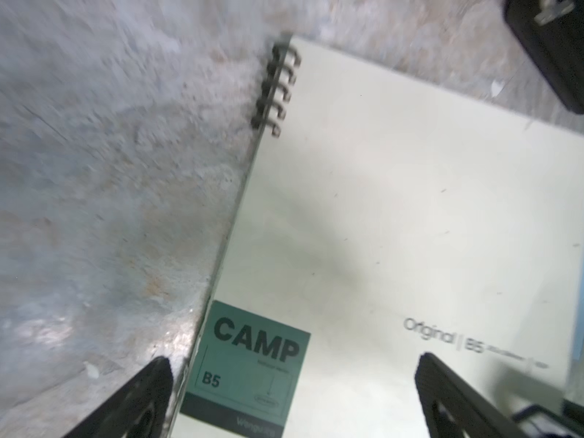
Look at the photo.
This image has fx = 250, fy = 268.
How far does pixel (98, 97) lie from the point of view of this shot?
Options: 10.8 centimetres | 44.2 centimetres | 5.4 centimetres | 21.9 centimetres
10.8 centimetres

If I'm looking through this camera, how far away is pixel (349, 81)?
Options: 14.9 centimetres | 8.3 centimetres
14.9 centimetres

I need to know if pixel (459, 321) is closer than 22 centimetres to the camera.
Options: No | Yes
Yes

